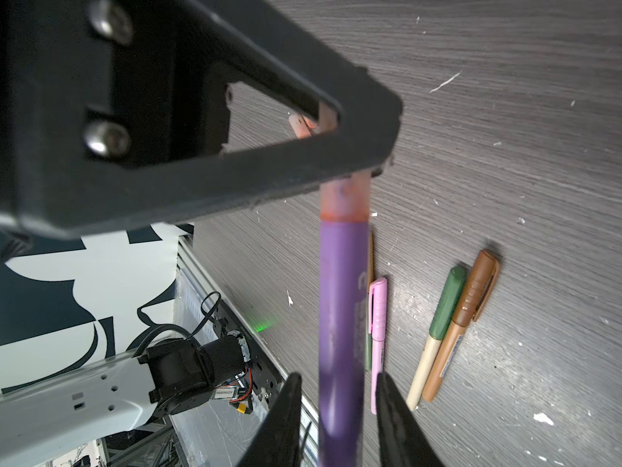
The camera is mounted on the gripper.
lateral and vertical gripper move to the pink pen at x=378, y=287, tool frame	3.0 cm right; 6.5 cm down
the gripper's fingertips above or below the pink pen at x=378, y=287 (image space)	below
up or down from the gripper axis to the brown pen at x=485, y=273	down
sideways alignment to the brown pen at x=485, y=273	10.1 cm right
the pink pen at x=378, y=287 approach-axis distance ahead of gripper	14.0 cm
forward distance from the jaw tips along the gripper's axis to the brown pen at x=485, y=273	9.7 cm
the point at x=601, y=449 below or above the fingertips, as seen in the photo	below
